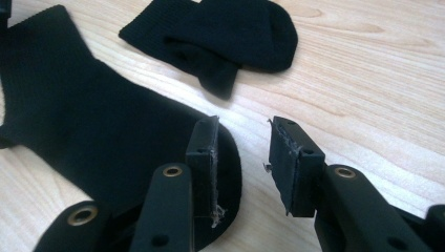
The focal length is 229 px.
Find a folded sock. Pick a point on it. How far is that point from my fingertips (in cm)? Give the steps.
Where the fingertips would meet: at (240, 139), depth ≈ 11.2 cm
Folded sock: at (220, 36), depth ≈ 17.1 cm
Forward = object depth - fingertip depth = 17.1 - 11.2 = 5.9 cm
Right of the fingertips ≈ -1.0 cm
Down from the fingertips ≈ -7.4 cm
Total distance = √(forward² + right² + down²) = √(5.9² + (-1.0)² + (-7.4)²) = 9.5 cm
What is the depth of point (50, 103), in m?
0.175
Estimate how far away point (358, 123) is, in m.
0.150
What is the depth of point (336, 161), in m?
0.139
